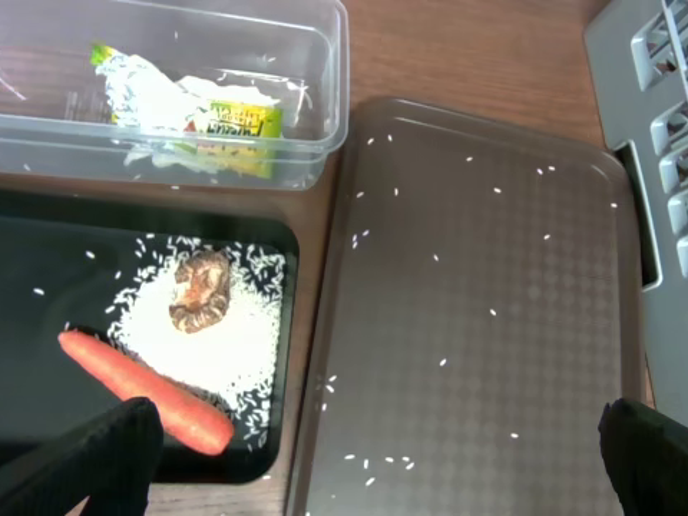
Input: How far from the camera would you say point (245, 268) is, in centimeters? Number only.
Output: 38.3
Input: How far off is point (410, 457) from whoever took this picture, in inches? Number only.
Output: 14.3
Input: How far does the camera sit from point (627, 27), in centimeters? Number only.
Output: 44.7
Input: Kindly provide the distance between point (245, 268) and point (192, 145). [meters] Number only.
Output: 0.105
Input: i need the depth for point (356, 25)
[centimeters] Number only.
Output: 46.7
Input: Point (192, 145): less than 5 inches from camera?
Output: Nope.
